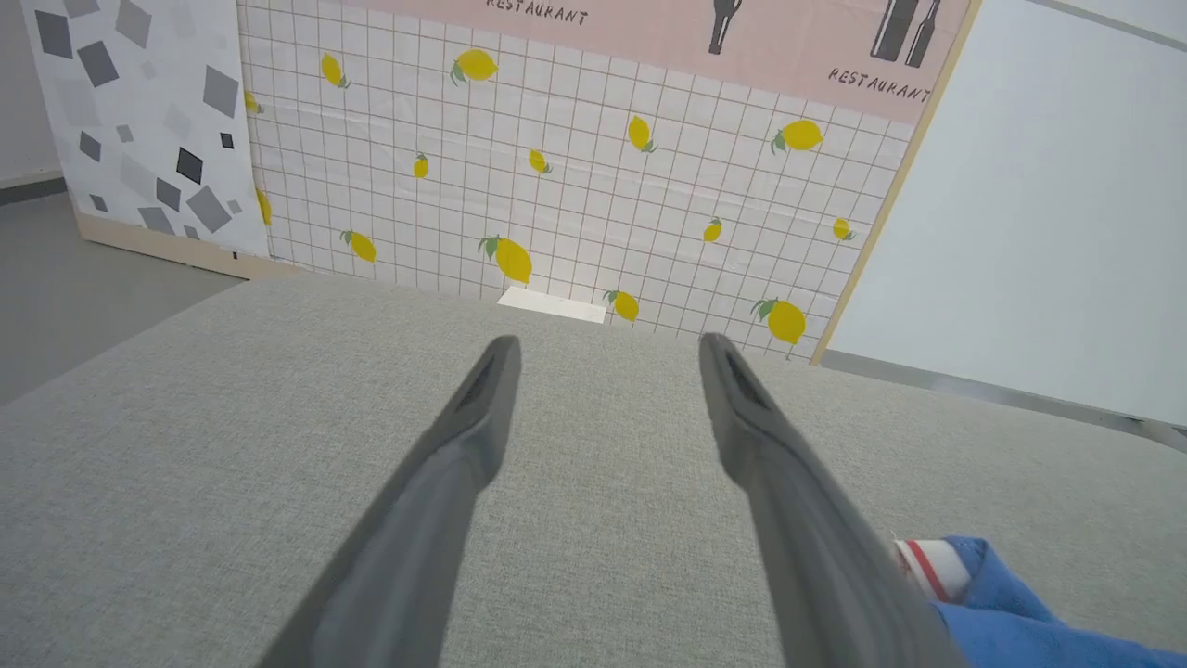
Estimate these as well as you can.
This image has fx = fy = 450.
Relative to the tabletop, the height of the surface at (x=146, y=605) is 0.000 meters.
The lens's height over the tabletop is 0.208 meters.
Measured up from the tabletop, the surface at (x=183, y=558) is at 0.000 meters.
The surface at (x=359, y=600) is 0.147 meters above the tabletop.
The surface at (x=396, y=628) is 0.145 meters above the tabletop.
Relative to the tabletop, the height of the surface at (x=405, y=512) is 0.149 meters.
